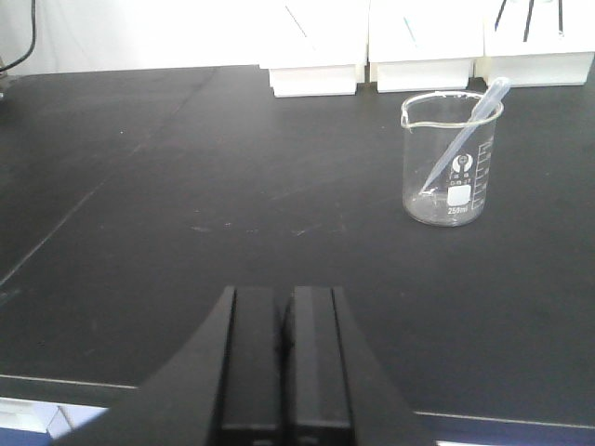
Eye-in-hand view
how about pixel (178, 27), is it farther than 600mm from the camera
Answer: yes
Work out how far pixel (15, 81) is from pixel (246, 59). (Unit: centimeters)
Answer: Measured point to point, pixel (15, 81) and pixel (246, 59) are 51.5cm apart.
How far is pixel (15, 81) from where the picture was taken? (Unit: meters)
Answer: Relative to the camera, pixel (15, 81) sits at a depth of 1.009m.
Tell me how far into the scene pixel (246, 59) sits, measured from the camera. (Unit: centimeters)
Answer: Pixel (246, 59) has a depth from the camera of 92.8cm.
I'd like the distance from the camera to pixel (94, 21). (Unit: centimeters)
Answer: From the lens, pixel (94, 21) is about 93.3cm away.
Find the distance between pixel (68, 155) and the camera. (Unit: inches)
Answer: The distance from the camera to pixel (68, 155) is 24.0in.
